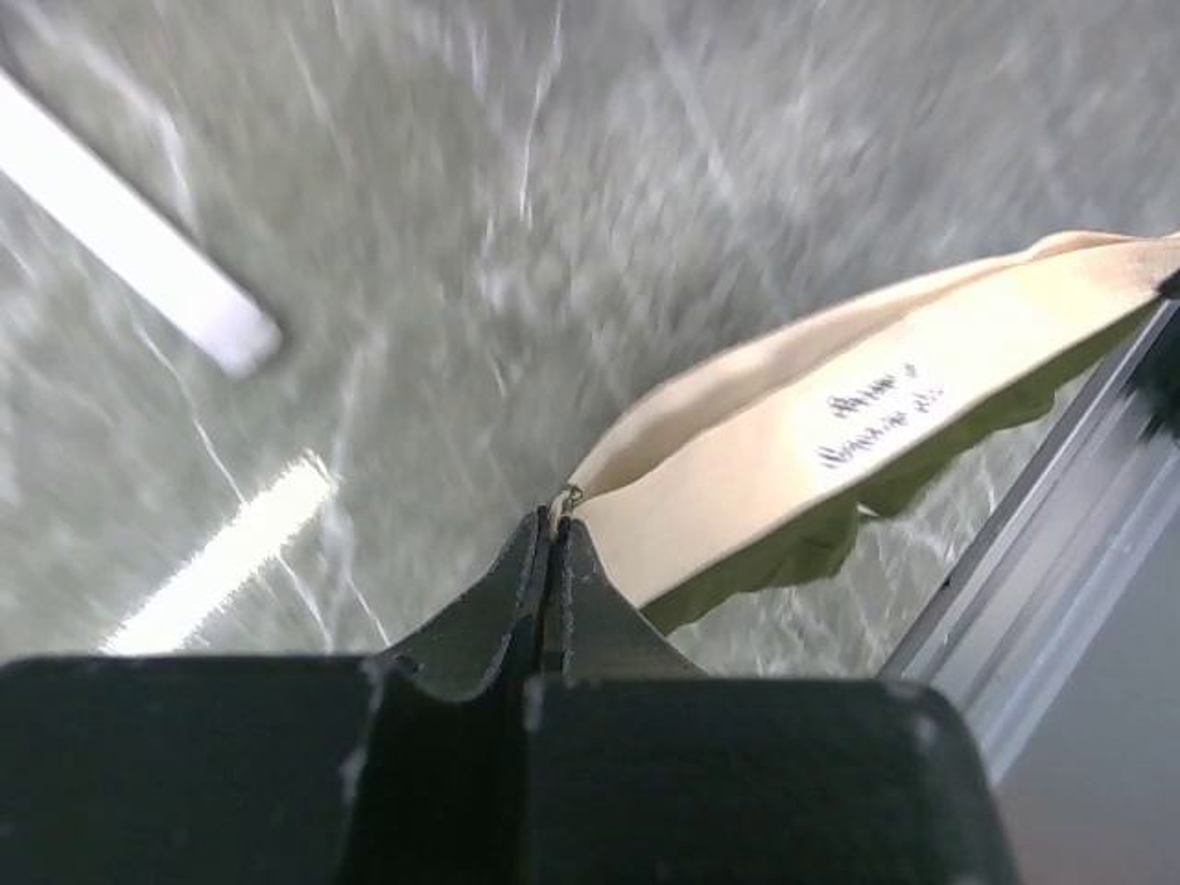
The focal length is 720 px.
Query: Find the true width of the small label at 871,419. (in inches) Reply in plain English.
Result: roughly 0.9 inches
Query: Looking at this photo, what's the depth of the olive cloth at 727,487, in inches? Reply in plain English.
Result: The olive cloth at 727,487 sits about 7.2 inches away.
